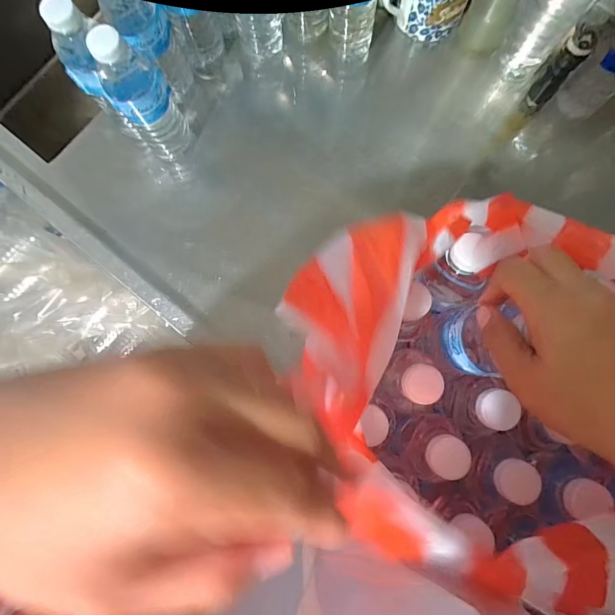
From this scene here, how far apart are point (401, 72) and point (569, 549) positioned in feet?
2.011

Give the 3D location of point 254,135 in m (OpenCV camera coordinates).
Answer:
(-0.073, -0.237, 0.521)

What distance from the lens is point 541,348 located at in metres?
0.205

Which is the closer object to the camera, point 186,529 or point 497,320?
point 186,529

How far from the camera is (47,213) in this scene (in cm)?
50.0

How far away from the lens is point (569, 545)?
21.8cm

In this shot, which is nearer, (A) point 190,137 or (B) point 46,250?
(A) point 190,137

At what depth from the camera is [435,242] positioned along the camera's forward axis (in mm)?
275

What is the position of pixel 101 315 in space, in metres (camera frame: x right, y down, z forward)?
(-0.484, 0.018, 0.891)

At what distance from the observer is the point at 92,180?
0.511 meters

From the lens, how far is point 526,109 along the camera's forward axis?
517mm

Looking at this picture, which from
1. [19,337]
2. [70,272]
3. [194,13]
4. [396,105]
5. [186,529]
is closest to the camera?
[186,529]

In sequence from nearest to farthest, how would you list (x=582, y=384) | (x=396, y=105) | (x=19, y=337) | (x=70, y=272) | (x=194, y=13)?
(x=582, y=384), (x=194, y=13), (x=396, y=105), (x=19, y=337), (x=70, y=272)

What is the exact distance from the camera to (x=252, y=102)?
52.9 cm

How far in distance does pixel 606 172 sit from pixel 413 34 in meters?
0.339

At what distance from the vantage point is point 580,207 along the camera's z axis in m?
0.582

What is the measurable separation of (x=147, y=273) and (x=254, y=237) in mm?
144

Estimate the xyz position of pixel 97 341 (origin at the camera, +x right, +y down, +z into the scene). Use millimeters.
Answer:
(-503, 82, 906)

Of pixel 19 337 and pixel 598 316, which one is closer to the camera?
pixel 598 316

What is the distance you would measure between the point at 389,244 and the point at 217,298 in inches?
12.22

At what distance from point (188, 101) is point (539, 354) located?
529mm

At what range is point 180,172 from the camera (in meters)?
0.518

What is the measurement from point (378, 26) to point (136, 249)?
45.1 centimetres
